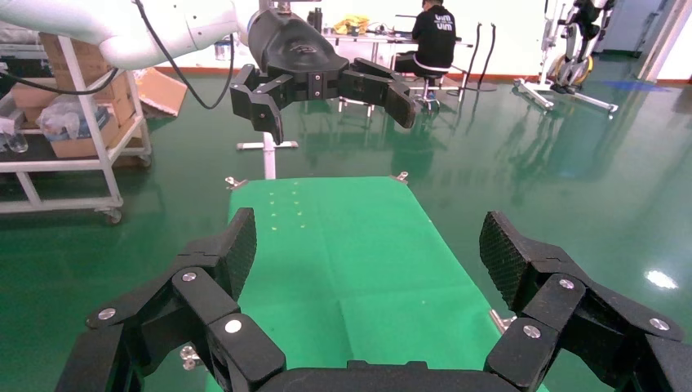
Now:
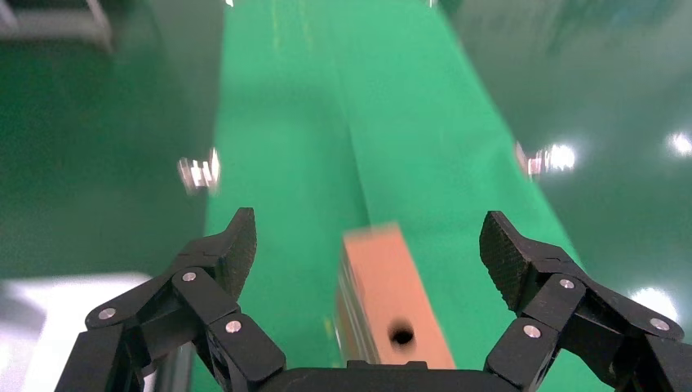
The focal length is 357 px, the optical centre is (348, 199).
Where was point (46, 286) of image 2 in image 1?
out of view
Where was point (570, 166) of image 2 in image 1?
hidden
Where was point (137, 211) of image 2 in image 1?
hidden
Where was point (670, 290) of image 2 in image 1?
out of view
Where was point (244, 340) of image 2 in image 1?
on the gripper
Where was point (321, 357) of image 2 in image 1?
out of view
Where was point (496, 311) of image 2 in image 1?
out of view
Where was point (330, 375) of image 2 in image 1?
on the gripper
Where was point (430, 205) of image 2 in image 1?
hidden
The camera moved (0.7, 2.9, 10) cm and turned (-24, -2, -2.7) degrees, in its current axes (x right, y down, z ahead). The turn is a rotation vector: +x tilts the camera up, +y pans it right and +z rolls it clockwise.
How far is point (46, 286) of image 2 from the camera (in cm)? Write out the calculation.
Same point in image 1: out of view, so can't triangulate
Estimated depth: about 54.5 cm
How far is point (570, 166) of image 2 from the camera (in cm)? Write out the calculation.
Same point in image 1: hidden, so can't triangulate
Estimated depth: about 66.3 cm
